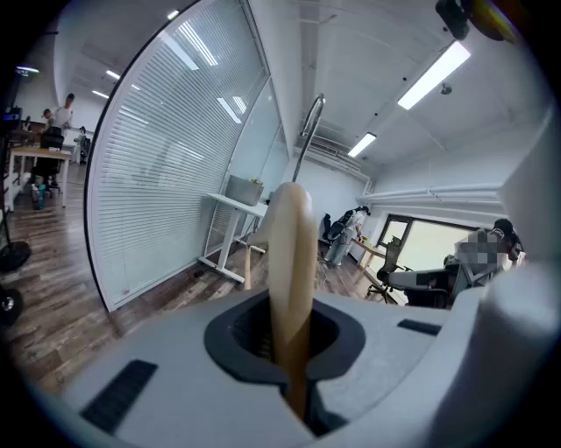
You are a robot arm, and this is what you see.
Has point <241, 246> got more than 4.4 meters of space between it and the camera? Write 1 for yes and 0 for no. 0
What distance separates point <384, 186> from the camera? 3.43 meters.
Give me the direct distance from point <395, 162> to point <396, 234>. 2.13 meters.
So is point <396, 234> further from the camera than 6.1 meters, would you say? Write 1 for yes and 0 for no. 0
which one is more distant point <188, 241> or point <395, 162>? Point <395, 162>.
